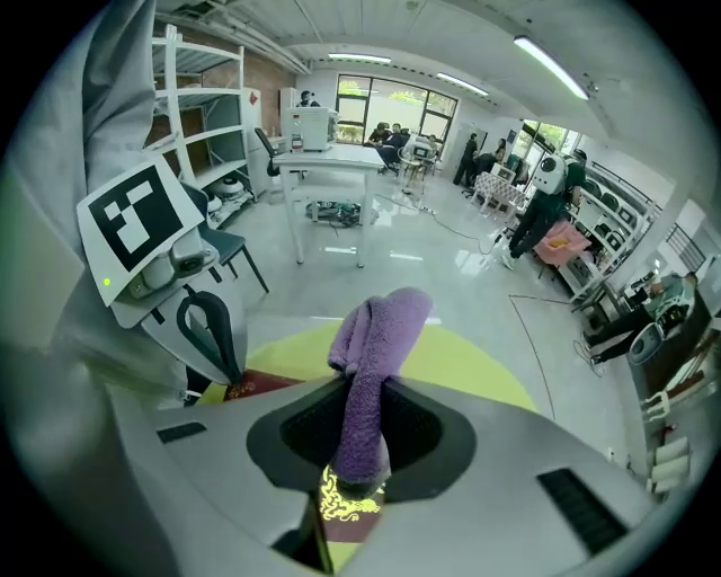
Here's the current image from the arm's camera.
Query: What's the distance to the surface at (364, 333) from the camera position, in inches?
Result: Roughly 4.3 in.
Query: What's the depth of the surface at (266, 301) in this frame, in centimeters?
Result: Roughly 106.7 cm from the viewpoint.
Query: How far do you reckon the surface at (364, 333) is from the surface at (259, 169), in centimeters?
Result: I get 282.0 cm.
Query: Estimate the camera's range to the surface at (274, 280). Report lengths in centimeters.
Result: Maybe 118.7 cm.
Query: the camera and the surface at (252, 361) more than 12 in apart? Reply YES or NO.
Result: NO.
